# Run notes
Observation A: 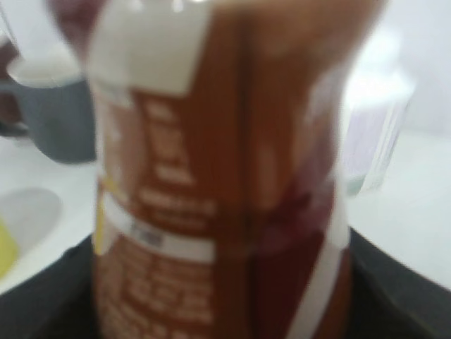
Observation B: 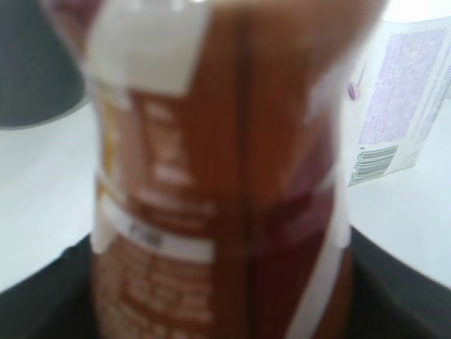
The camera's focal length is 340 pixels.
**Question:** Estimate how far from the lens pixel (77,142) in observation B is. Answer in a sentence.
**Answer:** I'd say 7.8 in.

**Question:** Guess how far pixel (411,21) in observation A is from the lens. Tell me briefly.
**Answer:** 11.7 in, roughly.

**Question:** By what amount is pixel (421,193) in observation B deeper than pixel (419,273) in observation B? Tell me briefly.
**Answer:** Just about 3.4 in.

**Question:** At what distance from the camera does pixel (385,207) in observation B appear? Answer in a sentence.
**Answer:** It's about 6.2 in away.

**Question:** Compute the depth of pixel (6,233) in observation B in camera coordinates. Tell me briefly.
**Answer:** 6.1 in.

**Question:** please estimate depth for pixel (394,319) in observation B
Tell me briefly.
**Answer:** Estimated at 2.3 in.

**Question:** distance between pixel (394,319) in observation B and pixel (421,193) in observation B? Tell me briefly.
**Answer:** roughly 4.7 in

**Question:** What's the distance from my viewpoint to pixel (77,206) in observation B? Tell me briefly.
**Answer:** Depth: 6.4 in.

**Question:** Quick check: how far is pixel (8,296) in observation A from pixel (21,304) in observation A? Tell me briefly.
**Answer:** About 0.2 in apart.

